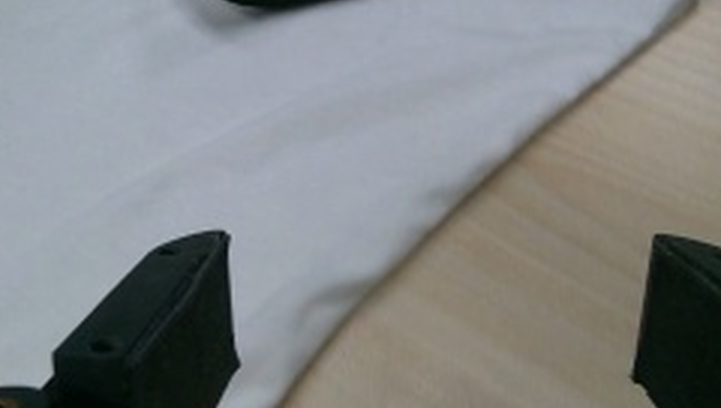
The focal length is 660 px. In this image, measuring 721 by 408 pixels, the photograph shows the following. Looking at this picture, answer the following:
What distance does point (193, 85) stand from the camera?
203 millimetres

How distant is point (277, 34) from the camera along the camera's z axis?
0.217m

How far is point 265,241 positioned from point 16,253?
63 millimetres

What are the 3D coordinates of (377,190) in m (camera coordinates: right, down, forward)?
(0.004, -0.003, 0.171)

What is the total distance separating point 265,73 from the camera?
20.4 centimetres

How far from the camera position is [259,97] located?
7.80 inches

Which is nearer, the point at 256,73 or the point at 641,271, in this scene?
the point at 641,271

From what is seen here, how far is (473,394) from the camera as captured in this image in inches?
5.42

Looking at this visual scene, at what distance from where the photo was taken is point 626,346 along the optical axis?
14.3 centimetres

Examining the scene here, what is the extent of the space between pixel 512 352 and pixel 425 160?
0.191ft

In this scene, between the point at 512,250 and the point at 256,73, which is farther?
the point at 256,73

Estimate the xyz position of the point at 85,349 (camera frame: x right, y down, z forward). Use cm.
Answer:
(-2.8, 1.5, 6.7)

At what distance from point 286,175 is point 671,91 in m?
0.115

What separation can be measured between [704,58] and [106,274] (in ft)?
0.601

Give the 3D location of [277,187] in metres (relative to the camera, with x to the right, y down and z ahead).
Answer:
(-0.022, -0.004, 0.174)

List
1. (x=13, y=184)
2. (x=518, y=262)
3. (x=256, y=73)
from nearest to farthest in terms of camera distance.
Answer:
(x=518, y=262), (x=13, y=184), (x=256, y=73)

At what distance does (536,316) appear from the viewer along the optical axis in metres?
0.148

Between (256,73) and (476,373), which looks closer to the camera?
(476,373)

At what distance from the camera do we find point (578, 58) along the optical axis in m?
0.199

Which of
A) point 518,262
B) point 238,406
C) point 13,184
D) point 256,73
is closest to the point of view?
point 238,406

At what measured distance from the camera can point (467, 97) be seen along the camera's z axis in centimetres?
19.1

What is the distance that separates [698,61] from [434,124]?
87mm

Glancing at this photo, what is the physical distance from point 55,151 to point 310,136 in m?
0.073
